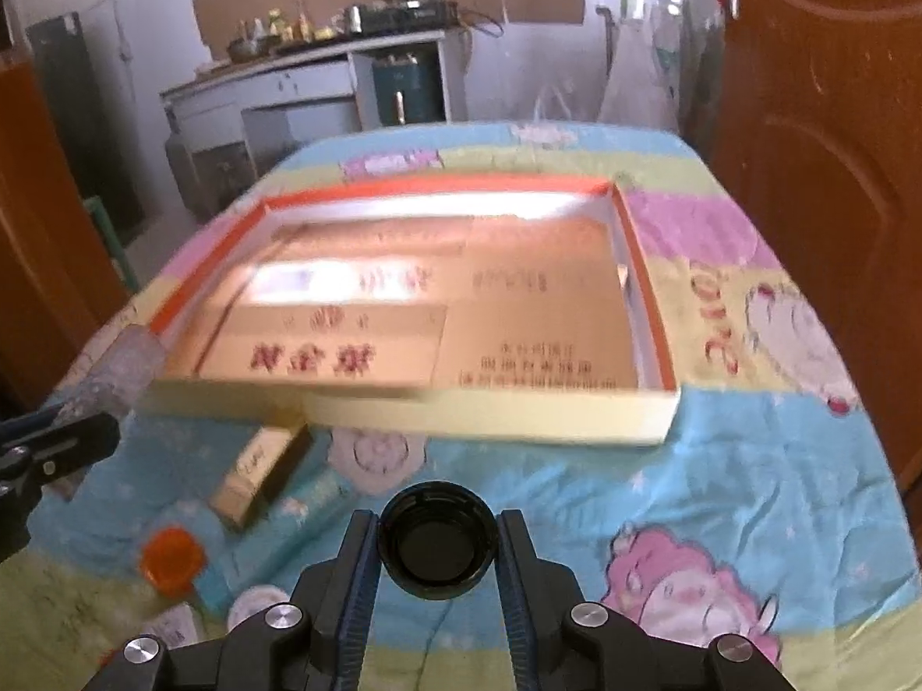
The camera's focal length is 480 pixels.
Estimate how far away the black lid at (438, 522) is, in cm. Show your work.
Real span ≈ 3.1 cm
Edge pixels: (438, 481), (438, 599)
Apparent span = 599 − 481 = 118 px
Distance from the camera = focal length × real span / apparent span = 480 × 3.1 / 118 = 12.6 cm
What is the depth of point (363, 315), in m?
0.280
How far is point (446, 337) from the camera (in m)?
0.259
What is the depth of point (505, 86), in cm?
171.0
